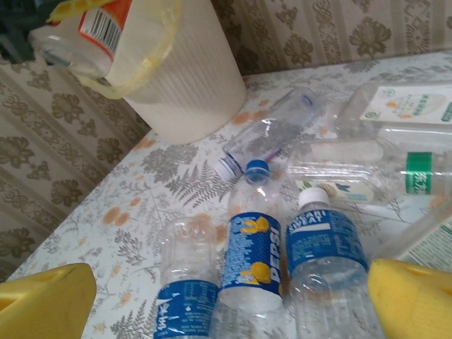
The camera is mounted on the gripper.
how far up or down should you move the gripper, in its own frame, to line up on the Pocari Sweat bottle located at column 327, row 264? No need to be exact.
down by 8cm

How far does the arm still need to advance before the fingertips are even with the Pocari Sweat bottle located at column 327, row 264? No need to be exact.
approx. 9cm

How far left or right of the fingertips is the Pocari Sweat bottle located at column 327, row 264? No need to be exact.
right by 7cm

